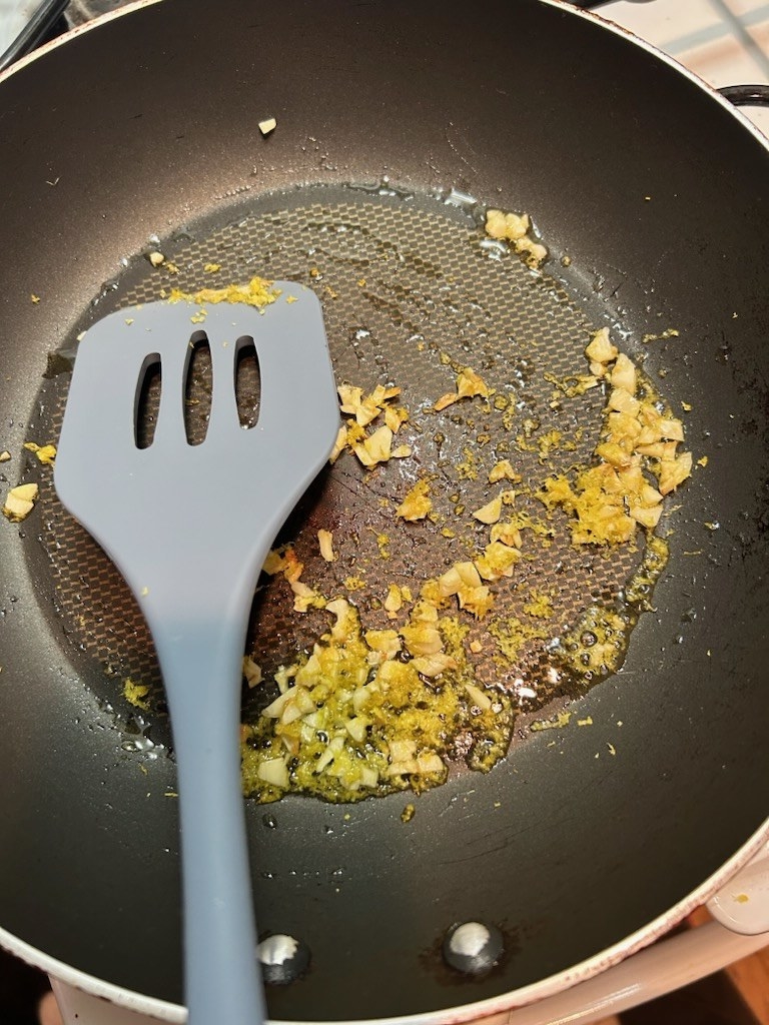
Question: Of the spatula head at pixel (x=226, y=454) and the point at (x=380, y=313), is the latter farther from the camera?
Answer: yes

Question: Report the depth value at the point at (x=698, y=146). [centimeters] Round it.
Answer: 31 centimeters from the camera.

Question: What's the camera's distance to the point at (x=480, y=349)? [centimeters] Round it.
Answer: I'd say 32 centimeters.

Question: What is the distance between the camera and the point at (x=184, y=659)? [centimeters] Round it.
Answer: Estimated at 25 centimeters.

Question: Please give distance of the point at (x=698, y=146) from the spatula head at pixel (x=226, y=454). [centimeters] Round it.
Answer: approx 18 centimeters

